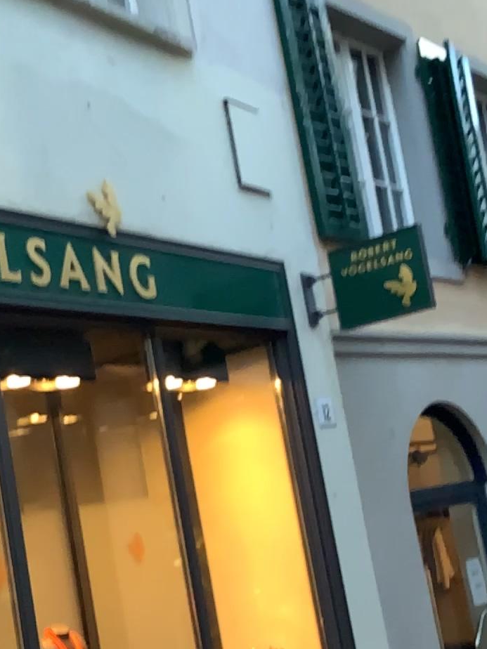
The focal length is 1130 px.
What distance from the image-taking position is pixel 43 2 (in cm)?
496

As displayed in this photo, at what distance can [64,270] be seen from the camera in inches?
183

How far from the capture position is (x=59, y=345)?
15.5 feet

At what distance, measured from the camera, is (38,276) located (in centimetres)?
451
